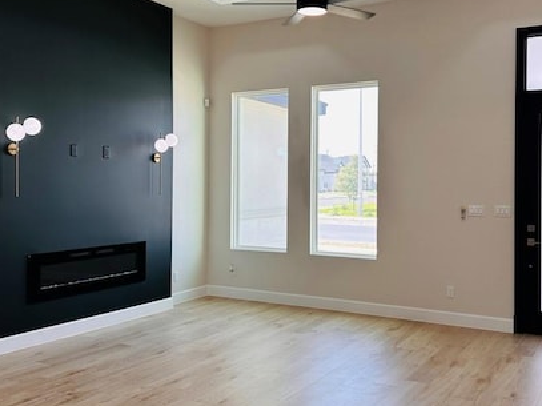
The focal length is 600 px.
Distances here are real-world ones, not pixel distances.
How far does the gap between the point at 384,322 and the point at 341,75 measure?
2.71 m

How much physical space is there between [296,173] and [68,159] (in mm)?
2598

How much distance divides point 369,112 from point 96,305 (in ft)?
11.4

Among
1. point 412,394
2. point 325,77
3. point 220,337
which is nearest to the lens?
point 412,394

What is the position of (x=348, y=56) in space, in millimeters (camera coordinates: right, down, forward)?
(853, -1615, 6545)

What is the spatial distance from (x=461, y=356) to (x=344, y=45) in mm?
3494

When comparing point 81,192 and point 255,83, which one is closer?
point 81,192

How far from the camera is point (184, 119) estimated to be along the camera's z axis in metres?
7.12

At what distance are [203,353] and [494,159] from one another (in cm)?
327

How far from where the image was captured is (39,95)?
17.2ft

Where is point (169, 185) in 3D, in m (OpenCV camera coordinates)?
(-1.14, -0.20, 6.80)

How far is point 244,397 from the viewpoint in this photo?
4.05m

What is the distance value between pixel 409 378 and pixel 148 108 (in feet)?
12.7

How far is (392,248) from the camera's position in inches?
250

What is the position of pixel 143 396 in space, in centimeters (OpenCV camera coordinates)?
(-85, 129, 408)

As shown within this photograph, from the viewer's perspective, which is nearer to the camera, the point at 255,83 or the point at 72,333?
the point at 72,333

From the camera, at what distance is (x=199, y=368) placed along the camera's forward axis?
468 centimetres

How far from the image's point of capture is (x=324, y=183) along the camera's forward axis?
688 cm

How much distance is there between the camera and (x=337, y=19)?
6581 mm

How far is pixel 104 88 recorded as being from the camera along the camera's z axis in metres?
5.91

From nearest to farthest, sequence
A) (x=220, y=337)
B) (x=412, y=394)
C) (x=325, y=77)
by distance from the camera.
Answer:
(x=412, y=394) < (x=220, y=337) < (x=325, y=77)

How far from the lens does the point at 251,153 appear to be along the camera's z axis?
24.3 ft
